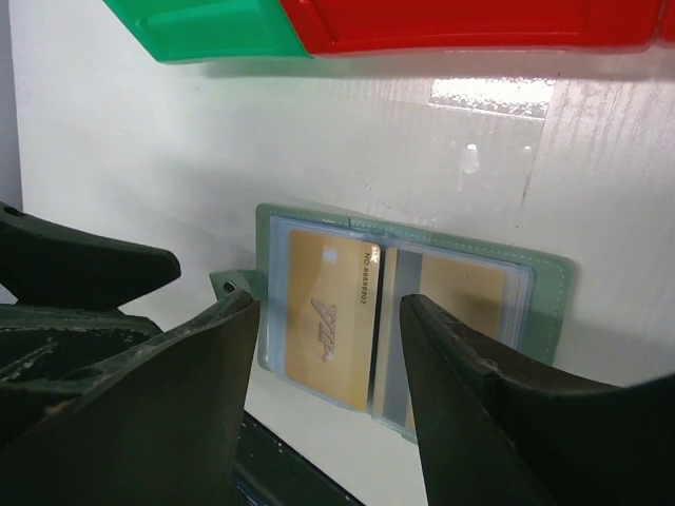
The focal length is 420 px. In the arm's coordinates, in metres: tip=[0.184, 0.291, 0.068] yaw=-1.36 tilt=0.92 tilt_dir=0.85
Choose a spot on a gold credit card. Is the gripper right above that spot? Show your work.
Gold credit card: pixel (333, 271)
Spot straight below the gripper: (402, 274)
Error right in the picture ≈ -0.036 m
Error up in the picture ≈ -0.002 m
Picture right, in the arm's axes = (cos(yaw), sin(yaw)) = (cos(-1.36), sin(-1.36)) = (0.209, -0.978)
Picture up, in the arm's axes = (-sin(yaw), cos(yaw)) = (0.978, 0.209)
Move = error right × picture right + error up × picture up = -0.036 × (0.209, -0.978) + (-0.002) × (0.978, 0.209) = (-0.009, 0.035) m
Target = tip + move = (0.184, 0.291) + (-0.009, 0.035) = (0.175, 0.326) m
Distance to move = √((-0.009)² + 0.035²) = 0.036 m
Lined up (within 0.02 m)? 0.036 ≥ 0.02, so no
